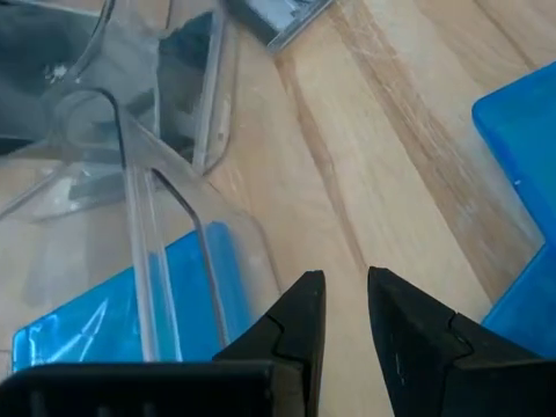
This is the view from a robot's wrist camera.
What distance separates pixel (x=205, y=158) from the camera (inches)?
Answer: 10.4in.
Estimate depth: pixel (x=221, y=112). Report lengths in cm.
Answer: 27.4cm.
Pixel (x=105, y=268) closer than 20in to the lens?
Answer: Yes.
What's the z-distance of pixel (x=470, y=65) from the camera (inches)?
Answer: 7.6in.
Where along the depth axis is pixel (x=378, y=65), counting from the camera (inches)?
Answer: 8.7in.
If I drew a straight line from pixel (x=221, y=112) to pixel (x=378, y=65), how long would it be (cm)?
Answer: 11.4cm.
